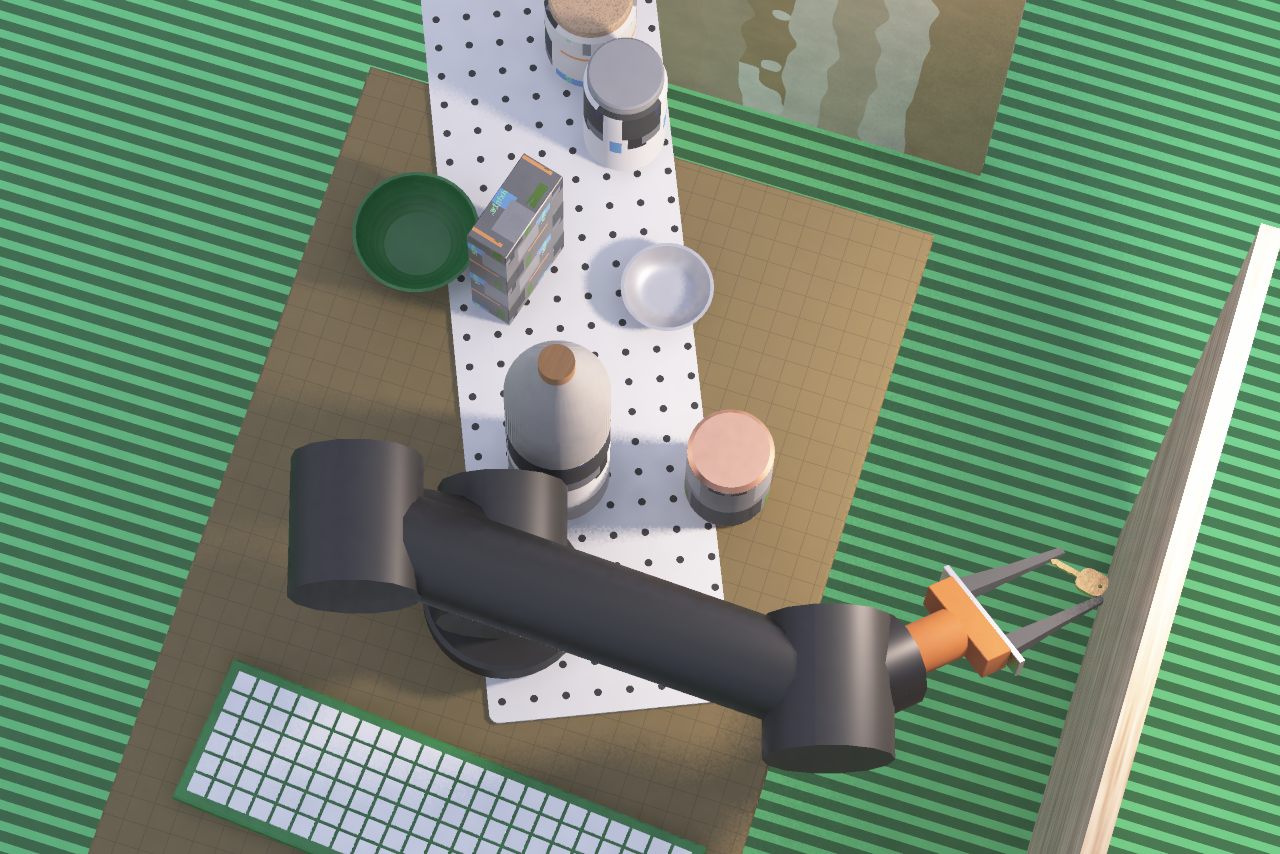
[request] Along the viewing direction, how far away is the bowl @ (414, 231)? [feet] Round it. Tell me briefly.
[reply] Looks like 12 ft.
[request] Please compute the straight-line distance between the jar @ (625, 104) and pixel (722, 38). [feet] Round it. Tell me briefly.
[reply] The distance is about 3 ft.
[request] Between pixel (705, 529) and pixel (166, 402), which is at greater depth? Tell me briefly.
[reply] Pixel (166, 402).
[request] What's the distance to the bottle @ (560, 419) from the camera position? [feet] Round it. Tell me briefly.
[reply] Its depth is about 11 ft.
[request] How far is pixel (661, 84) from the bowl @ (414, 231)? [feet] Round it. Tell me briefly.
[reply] That's roughly 1 ft.
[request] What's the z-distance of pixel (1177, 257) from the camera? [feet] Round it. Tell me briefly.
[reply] Estimated at 15 ft.
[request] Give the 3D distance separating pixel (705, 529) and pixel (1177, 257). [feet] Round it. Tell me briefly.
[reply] 3 ft
